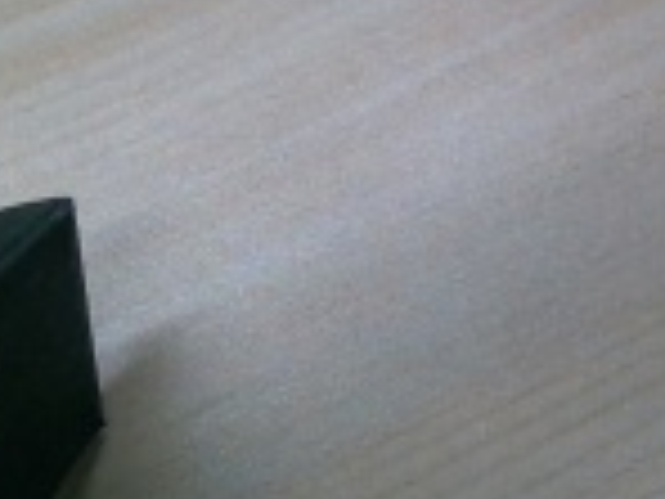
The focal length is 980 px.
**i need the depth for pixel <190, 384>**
Approx. 4.7 in.

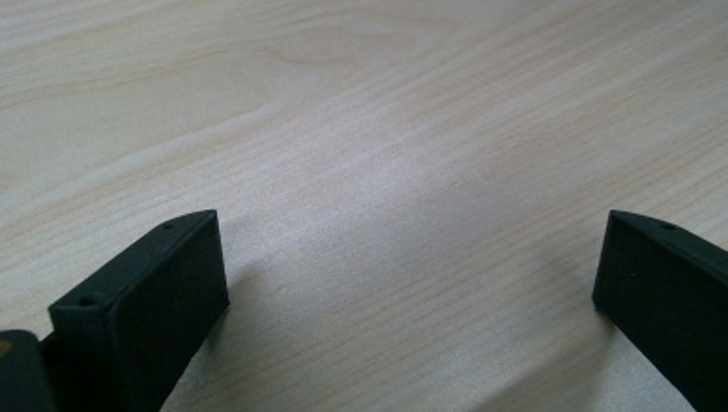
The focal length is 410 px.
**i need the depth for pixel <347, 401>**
Approx. 4.0 in.

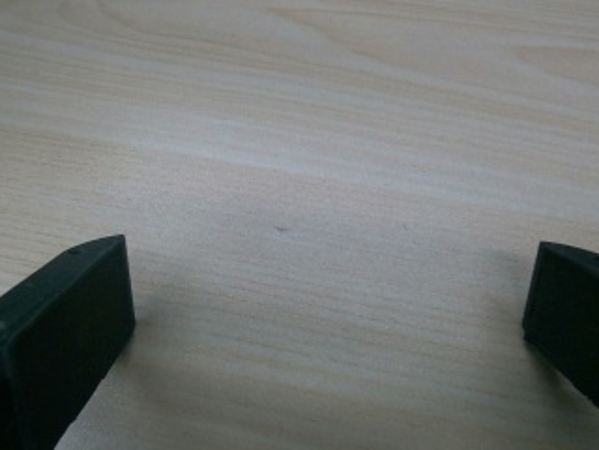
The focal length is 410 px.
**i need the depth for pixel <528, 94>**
Approx. 4.0 in.

